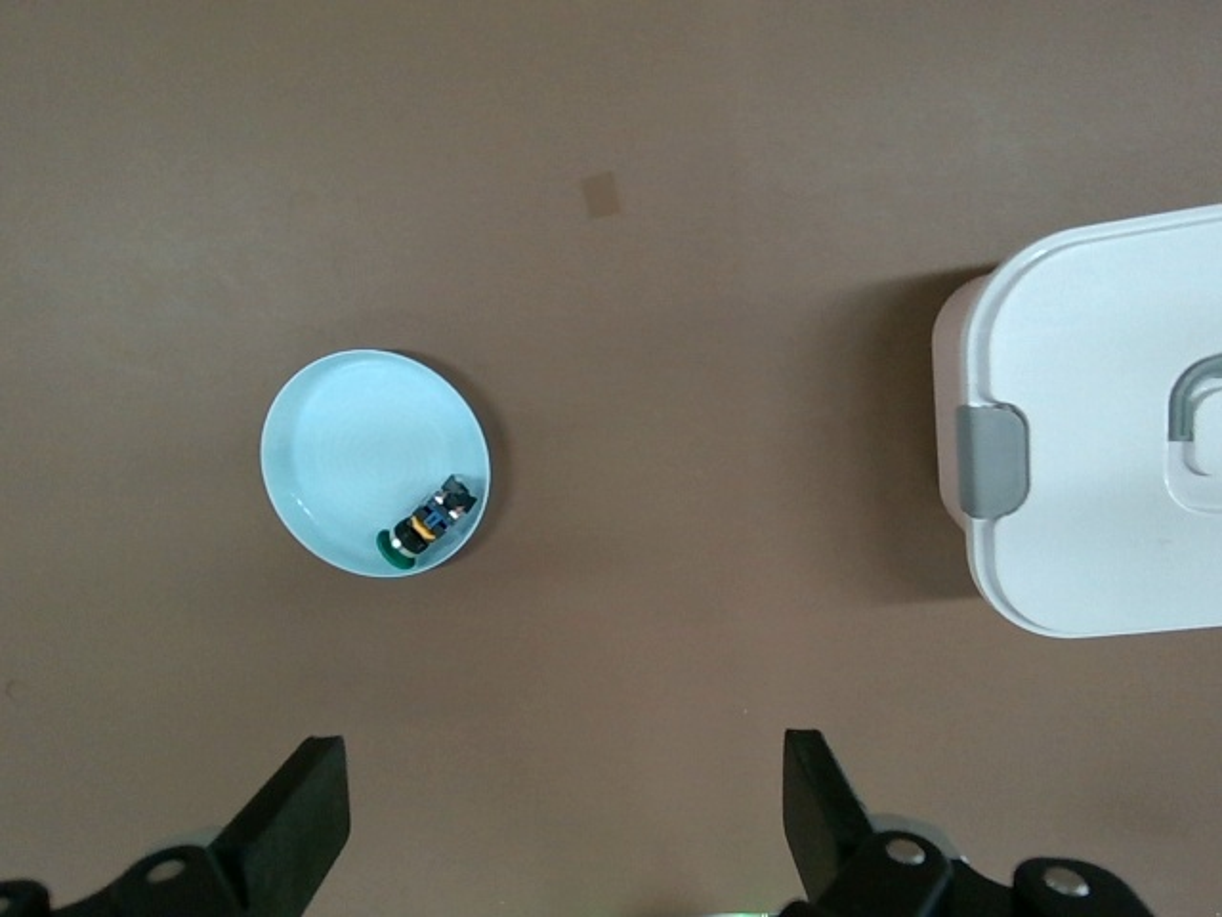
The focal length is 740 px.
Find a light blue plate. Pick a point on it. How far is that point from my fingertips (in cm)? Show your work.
Where the fingertips would meet: pixel (570, 746), depth ≈ 16.4 cm
Light blue plate: pixel (367, 430), depth ≈ 59.2 cm
Forward = object depth − fingertip depth = 59.2 − 16.4 = 42.8 cm
Right of the fingertips ≈ -18.9 cm
Down from the fingertips ≈ -9.1 cm
Total distance = √(forward² + right² + down²) = √(42.8² + (-18.9)² + (-9.1)²) = 47.7 cm
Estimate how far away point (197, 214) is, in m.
0.56
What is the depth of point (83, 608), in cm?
65.2
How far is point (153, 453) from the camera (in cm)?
61.3
